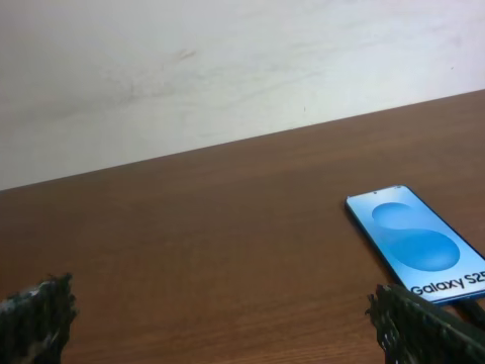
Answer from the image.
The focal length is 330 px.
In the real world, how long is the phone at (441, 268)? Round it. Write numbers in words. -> Fifteen centimetres.
